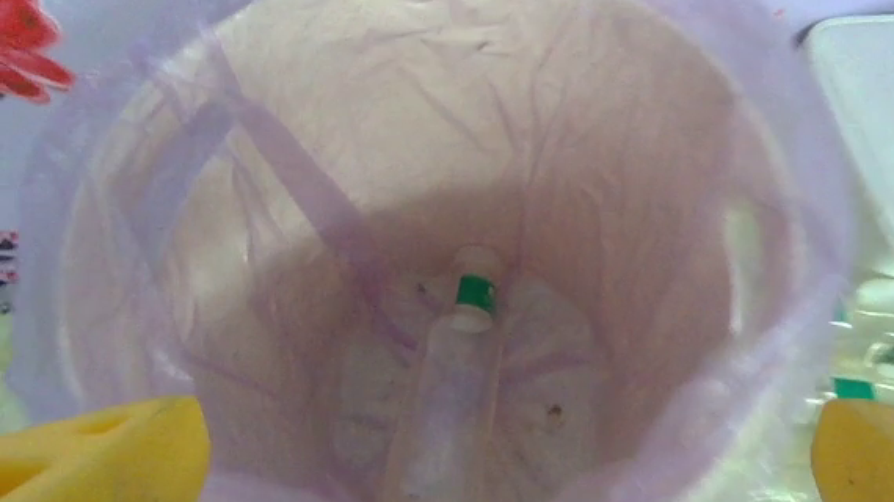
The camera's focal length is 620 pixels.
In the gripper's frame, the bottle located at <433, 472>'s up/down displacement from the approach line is 31.1cm down.
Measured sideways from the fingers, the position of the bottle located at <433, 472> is 5.4cm left.
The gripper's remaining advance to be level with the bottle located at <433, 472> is 21.6cm.
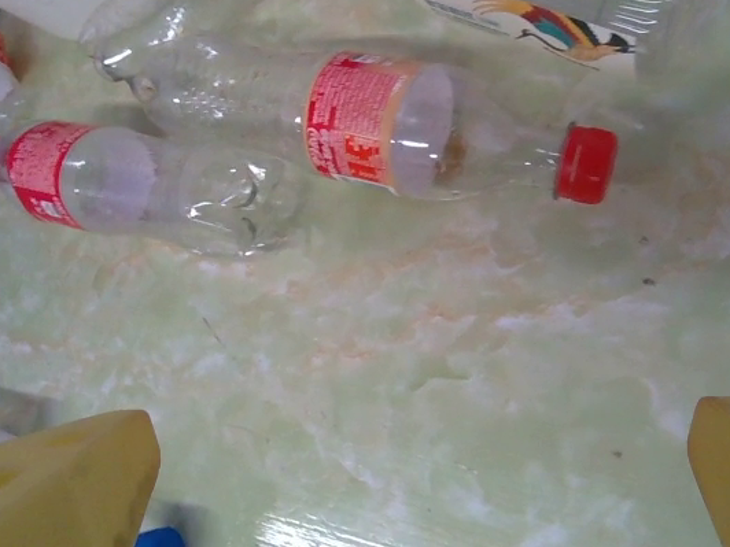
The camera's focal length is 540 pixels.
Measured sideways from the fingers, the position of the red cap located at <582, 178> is 6.3cm right.
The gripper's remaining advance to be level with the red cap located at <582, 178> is 12.0cm.
